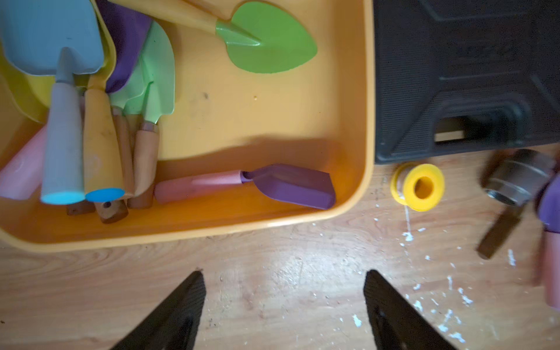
Suppose the blue shovel near column 51, row 39 moved straight down the image without any sideways drift. Would it end up in the right half of the frame?
Answer:
No.
If I nudge the blue shovel near column 51, row 39 closer to the green-bladed shovel near column 269, row 43, which way does it travel in the photo, left or right?
Answer:
Right.
Going from the top of the image toward the bottom, which do you get to later: the pink handle near column 201, row 184 or the green-bladed shovel near column 269, row 43?
Answer:
The pink handle.
